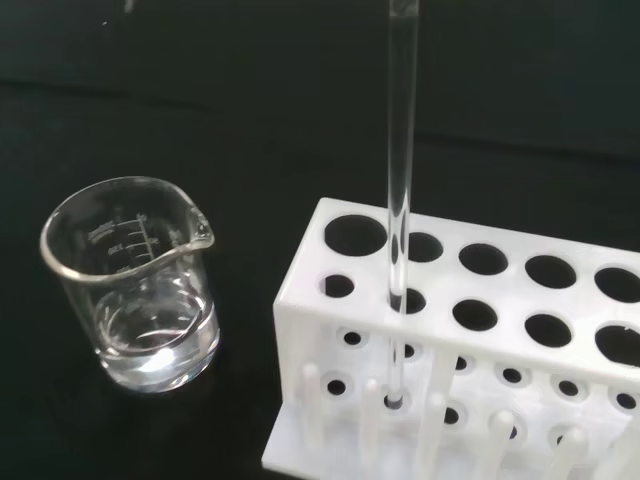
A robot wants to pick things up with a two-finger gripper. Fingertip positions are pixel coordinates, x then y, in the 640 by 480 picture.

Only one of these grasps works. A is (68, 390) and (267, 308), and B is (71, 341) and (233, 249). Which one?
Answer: B

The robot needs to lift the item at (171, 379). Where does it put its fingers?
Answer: [[40, 299], [225, 237]]

